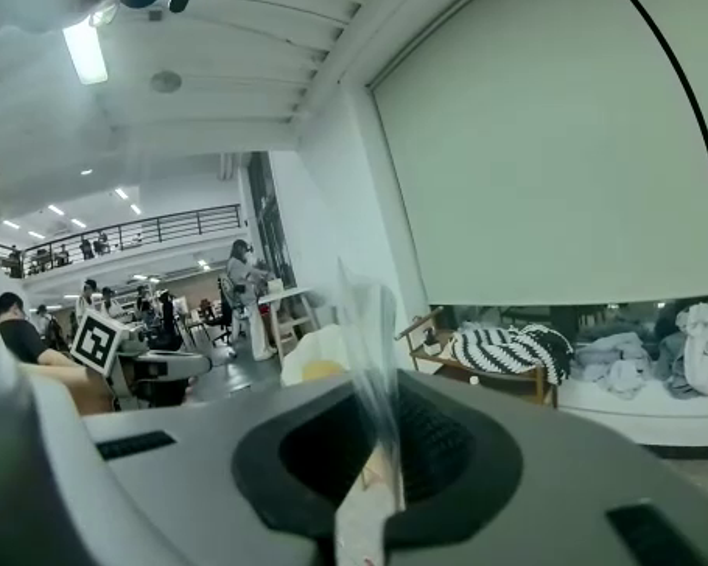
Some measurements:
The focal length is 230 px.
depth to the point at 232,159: 612.9 centimeters.
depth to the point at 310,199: 259.7 centimeters.
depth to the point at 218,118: 198.0 centimeters.
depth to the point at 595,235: 72.1 centimeters.
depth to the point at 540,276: 99.9 centimeters.
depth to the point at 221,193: 652.3 centimeters.
